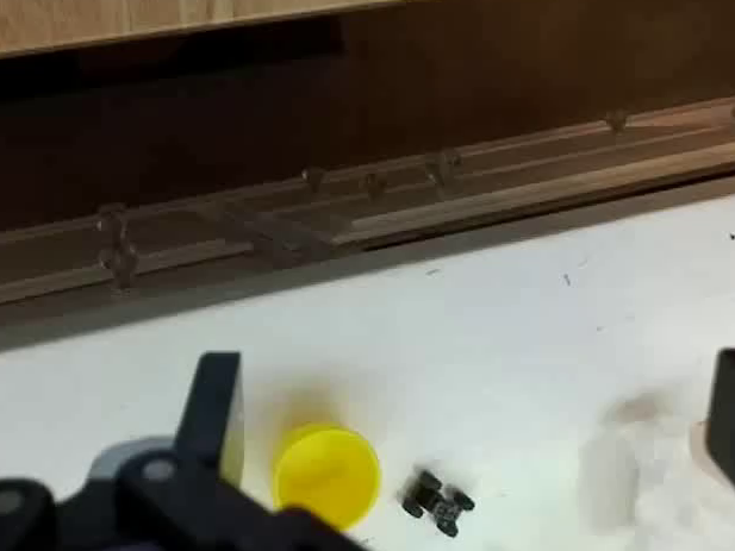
[request] Roughly how far is the surface at (225, 125) from the surface at (502, 80) in the actual scene? In cm, please. Round it. Don't use digits.
[reply] Forty-five centimetres
[request] Roughly how far is the surface at (429, 68) from the yellow cup at (326, 479) in the actual scene? In cm, please. Round it. Don't use digits.
[reply] Ninety-eight centimetres
[request] Roughly how far is the surface at (444, 501) from the surface at (262, 270) in the actual scene? In cm, please. Round it. Don't use digits.
[reply] Seventeen centimetres
[request] Roughly how far is the surface at (655, 83) from the surface at (132, 144) in the actual scene? In cm, please. Round it. Don't use digits.
[reply] Eighty-six centimetres
[request] distance camera the surface at (502, 80)
In cm, please. Round it. Don't use digits.
[reply] One hundred thirty-nine centimetres
[request] Let me know the depth of the yellow cup at (326, 479). In cm, please. Round it. Don't use digits.
[reply] Forty-eight centimetres
